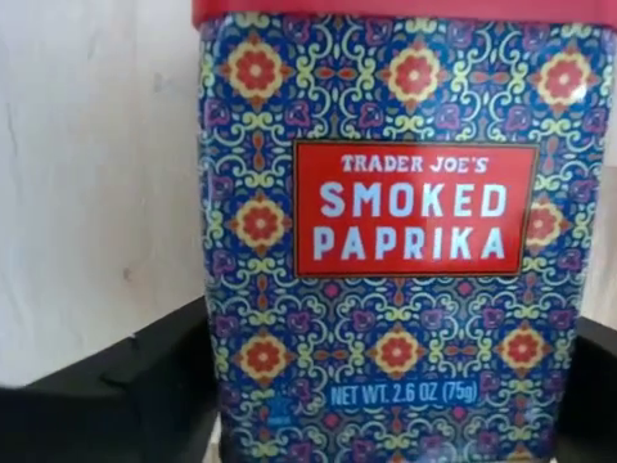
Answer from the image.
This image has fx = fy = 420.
How far is the paprika tin seen at (405, 219) from where the picture was taken? Reply in plain English.

In camera coordinates, the paprika tin seen at (405, 219) has a depth of 6.3 centimetres.

Range to the point at (450, 369)? Reply in plain English.

The point at (450, 369) sits 6.8 centimetres from the camera.

Depth estimate for the point at (372, 275), please. Reply in plain English.

The point at (372, 275) has a depth from the camera of 6.5 centimetres.

How far does the camera sit from the point at (445, 245)? Reply in plain English.

The point at (445, 245) has a depth from the camera of 6.4 centimetres.

Which is further off, the point at (491, 331) or the point at (68, 193)? Reply in plain English.

Out of the point at (491, 331) and the point at (68, 193), the one further from the camera is the point at (68, 193).

The paprika tin seen at (405, 219) and the point at (450, 369): distance? Reply in plain English.

distance from the paprika tin seen at (405, 219) to the point at (450, 369) is roughly 2.7 centimetres

Between the point at (300, 153) and the point at (453, 333), how far is it? Reply in plain English.

A straight line from the point at (453, 333) to the point at (300, 153) would be 3.8 centimetres long.

